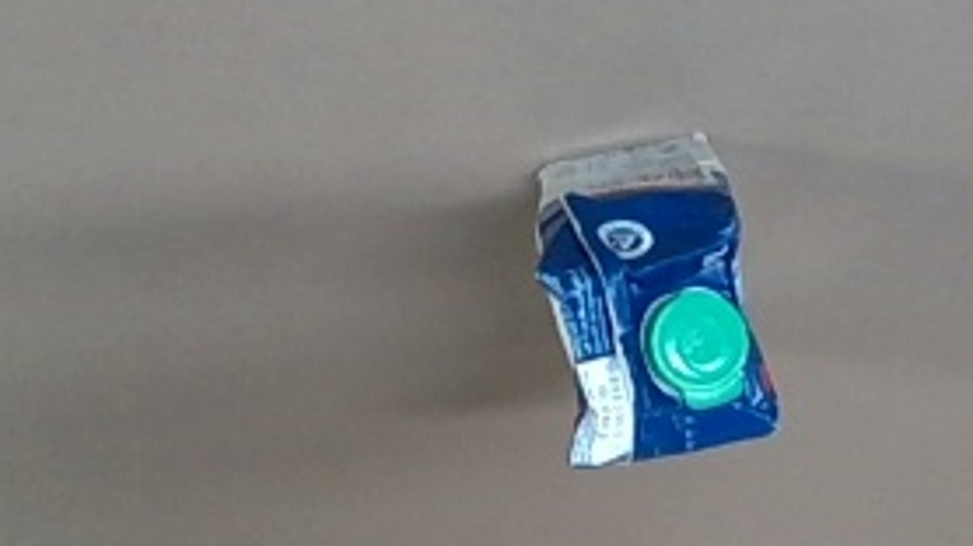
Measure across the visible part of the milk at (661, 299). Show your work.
Physical span ≈ 5.7 cm
Opposite edges: (558, 319), (741, 284)
Span in the image = sqrt((741 - 558)^2 + (319 - 284)^2) = 186 px
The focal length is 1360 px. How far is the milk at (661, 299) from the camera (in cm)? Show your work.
Distance from the camera = focal length * physical span / span in the image = 1360 * 5.7 / 186 = 41.7 cm
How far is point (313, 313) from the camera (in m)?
0.613
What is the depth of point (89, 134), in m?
0.600
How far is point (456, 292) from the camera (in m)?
0.613
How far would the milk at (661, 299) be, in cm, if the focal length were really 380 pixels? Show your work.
Distance from the camera = focal length * physical span / span in the image = 380 * 5.7 / 186 = 11.6 cm
